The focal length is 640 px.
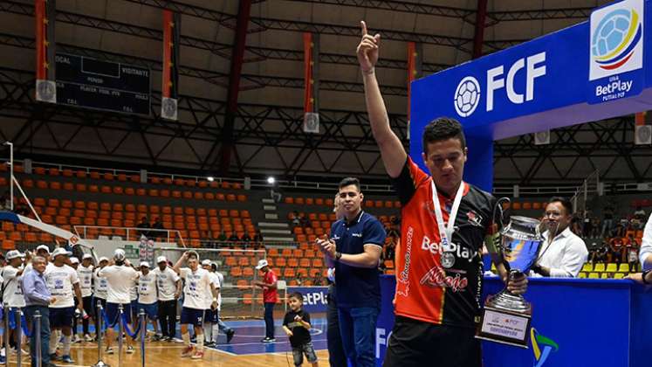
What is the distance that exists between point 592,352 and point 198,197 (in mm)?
22985

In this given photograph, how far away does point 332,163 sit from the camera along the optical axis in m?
28.4

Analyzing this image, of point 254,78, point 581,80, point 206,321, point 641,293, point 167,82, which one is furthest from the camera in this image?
point 254,78

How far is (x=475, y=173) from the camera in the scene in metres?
5.99

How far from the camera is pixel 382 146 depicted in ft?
8.51

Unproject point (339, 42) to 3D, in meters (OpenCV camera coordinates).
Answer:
(0.54, -5.48, 24.86)

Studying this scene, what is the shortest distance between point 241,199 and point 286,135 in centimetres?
335

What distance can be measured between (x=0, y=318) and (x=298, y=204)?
55.9 ft

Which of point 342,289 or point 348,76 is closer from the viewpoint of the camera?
point 342,289

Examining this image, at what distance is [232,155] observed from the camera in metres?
27.4

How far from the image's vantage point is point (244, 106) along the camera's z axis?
26.5 metres

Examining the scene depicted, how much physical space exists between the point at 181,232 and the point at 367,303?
1893 centimetres

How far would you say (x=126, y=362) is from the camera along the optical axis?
10.4 metres

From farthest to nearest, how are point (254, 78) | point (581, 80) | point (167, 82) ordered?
point (254, 78) → point (167, 82) → point (581, 80)

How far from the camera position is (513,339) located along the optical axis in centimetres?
277

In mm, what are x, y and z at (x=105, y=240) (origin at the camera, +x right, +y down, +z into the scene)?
(-6527, 1690, 18891)

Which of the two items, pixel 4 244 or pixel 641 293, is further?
pixel 4 244

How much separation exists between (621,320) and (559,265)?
130cm

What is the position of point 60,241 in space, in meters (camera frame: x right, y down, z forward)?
(-7.68, 1.68, 18.50)

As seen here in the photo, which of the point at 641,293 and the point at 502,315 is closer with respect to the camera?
the point at 502,315

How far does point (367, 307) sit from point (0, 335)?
10.2 metres

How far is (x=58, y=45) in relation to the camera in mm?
22266

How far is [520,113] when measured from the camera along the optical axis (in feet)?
16.8
